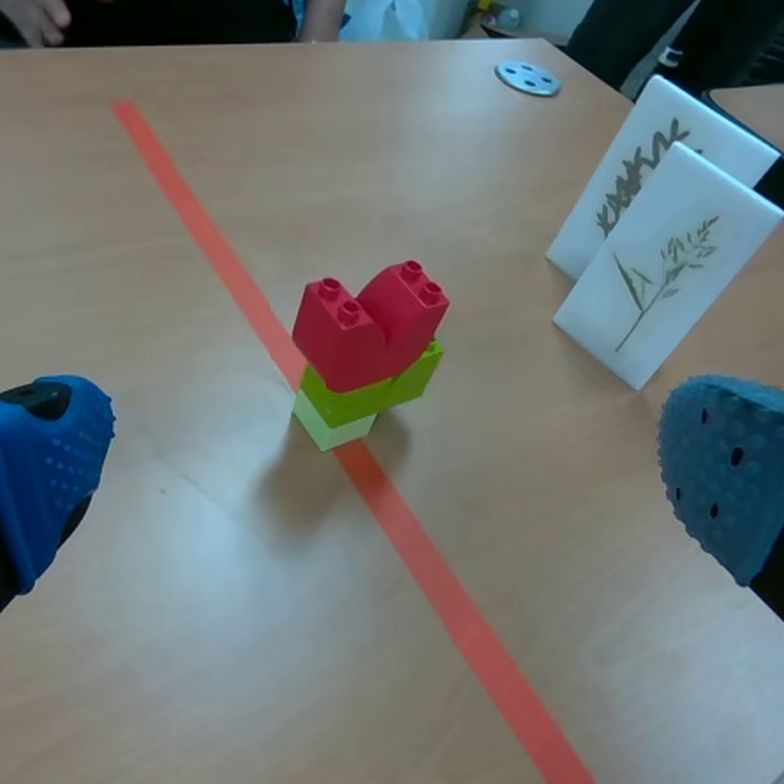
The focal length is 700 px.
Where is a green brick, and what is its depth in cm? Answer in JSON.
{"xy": [339, 409], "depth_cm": 34.5}
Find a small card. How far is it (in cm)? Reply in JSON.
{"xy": [696, 224], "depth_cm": 39.6}
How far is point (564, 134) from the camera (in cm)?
71.0
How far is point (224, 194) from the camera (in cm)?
50.6
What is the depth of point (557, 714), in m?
0.303
